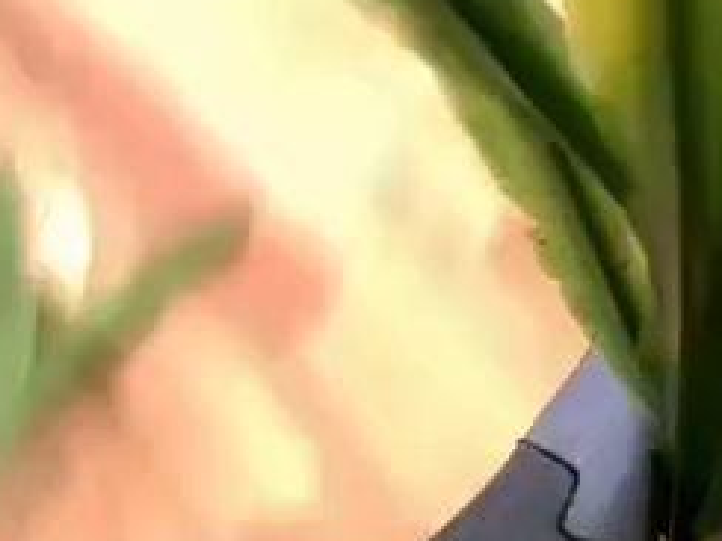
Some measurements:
distance camera the spot at pixel <235, 338>
No need to be exact. Answer: 0.33 m
More than 0.2 m between the camera and the spot at pixel <158, 311>? Yes or no? Answer: yes
How far does the camera sit from the spot at pixel <238, 199>? No need to be exact. Answer: 0.36 m
